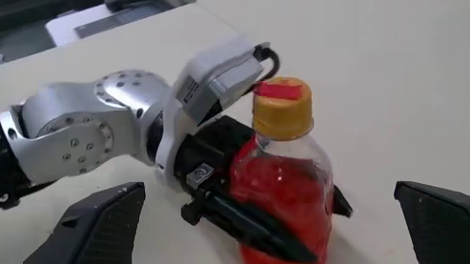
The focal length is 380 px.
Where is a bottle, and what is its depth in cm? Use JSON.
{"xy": [283, 204], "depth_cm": 21.1}
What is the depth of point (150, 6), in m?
1.075
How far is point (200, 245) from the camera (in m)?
0.315
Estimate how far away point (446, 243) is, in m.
0.081
